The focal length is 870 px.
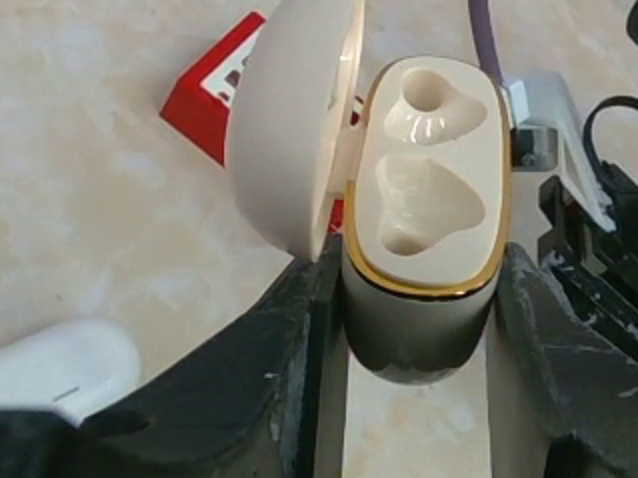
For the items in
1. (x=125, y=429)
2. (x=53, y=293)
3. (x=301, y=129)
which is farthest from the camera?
(x=53, y=293)

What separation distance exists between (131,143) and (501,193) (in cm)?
31.0

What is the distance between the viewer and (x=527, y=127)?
33.5 centimetres

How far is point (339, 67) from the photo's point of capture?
114 mm

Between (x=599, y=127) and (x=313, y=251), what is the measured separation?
0.483 meters

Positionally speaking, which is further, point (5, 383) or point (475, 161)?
point (5, 383)

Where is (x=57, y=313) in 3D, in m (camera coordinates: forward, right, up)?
(0.360, -0.102, -0.028)

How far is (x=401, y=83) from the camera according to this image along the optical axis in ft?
0.418

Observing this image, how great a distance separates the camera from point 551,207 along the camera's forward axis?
1.214 ft

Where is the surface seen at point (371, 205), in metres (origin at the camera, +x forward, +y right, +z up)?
(0.115, 0.007, 0.005)

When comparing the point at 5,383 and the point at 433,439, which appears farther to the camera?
the point at 433,439

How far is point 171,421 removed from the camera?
80 mm

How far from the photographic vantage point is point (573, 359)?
0.097m

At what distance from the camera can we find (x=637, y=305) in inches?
13.86

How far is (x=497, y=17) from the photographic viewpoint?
0.559 meters

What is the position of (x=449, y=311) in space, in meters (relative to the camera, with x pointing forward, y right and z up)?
(0.112, 0.017, -0.009)

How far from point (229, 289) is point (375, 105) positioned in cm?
27.8

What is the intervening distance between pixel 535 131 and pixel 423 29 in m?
0.207

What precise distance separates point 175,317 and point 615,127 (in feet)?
1.102

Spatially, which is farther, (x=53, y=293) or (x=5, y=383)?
(x=53, y=293)

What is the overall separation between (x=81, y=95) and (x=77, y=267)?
3.35 inches

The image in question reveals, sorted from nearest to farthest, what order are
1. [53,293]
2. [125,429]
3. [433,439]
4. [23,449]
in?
[23,449] → [125,429] → [53,293] → [433,439]

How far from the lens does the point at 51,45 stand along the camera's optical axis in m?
0.409
